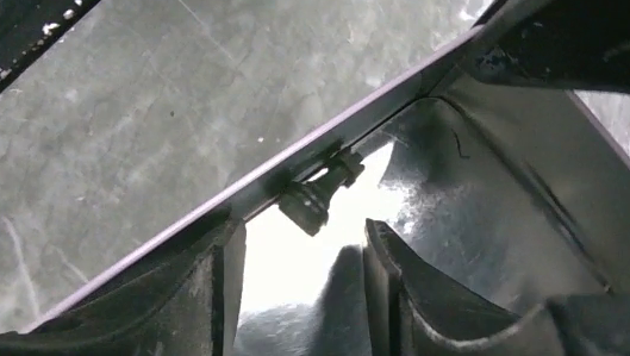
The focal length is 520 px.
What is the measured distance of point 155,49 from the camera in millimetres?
201

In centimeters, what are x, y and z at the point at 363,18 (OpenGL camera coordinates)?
(2.2, 7.4, -23.6)

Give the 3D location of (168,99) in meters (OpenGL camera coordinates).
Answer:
(-0.058, 0.031, -0.203)

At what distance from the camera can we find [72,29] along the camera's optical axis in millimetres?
190

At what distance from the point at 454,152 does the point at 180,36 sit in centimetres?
13.2

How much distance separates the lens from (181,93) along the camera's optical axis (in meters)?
0.20

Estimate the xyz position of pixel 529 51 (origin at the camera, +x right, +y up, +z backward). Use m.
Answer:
(0.055, 0.033, -0.132)

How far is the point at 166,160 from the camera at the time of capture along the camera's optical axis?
0.665 feet

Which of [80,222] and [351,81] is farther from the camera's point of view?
[351,81]

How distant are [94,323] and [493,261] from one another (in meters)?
0.21

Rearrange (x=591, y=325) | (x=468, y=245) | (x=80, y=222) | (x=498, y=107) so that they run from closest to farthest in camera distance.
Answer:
(x=591, y=325)
(x=80, y=222)
(x=498, y=107)
(x=468, y=245)

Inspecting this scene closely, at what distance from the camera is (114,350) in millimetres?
61

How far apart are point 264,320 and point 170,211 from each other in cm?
6.0

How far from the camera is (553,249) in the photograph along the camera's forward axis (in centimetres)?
25.4

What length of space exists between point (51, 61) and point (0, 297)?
8.5 cm

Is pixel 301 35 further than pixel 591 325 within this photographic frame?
Yes

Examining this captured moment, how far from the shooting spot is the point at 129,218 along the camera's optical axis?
197mm

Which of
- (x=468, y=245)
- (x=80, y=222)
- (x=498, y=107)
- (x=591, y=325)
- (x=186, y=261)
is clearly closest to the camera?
(x=591, y=325)

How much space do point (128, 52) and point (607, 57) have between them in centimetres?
16.2

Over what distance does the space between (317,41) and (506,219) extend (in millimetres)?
124

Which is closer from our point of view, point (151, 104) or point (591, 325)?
point (591, 325)

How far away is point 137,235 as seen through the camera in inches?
7.80

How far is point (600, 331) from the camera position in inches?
1.28
